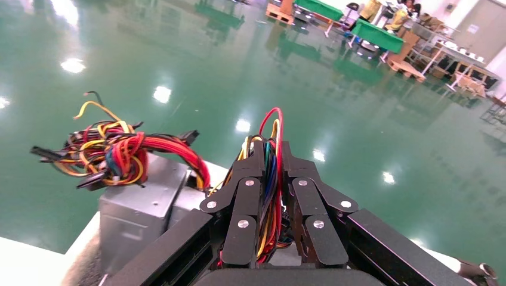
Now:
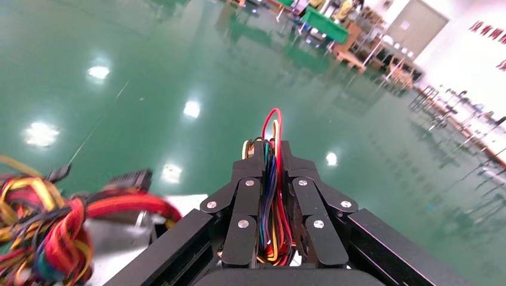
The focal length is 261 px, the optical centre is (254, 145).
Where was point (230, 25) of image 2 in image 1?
[280, 43]
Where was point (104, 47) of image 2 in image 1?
[168, 71]
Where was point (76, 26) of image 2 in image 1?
[148, 55]
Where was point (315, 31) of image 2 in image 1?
[367, 42]
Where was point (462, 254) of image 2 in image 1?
out of view
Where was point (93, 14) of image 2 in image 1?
[161, 44]
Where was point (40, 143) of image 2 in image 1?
hidden
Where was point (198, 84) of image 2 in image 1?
[249, 100]
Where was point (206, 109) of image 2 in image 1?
[257, 124]
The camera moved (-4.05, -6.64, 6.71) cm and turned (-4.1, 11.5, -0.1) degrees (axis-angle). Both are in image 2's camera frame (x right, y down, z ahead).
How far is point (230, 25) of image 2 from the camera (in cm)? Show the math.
Same point in image 1: (280, 43)
Lens distortion: small
Corrected for the turn = (280, 43) rotated by (4.1, -11.5, 0.1) degrees = (228, 21)
Parallax in y = 21 − 25 = -4 px, too small to triangulate
Depth ≈ 386.5 cm
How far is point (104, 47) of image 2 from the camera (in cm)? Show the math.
Same point in image 1: (168, 71)
Lens distortion: small
Corrected for the turn = (168, 71) rotated by (4.1, -11.5, 0.1) degrees = (102, 42)
Parallax in y = 42 − 47 = -5 px, too small to triangulate
Depth ≈ 204.8 cm
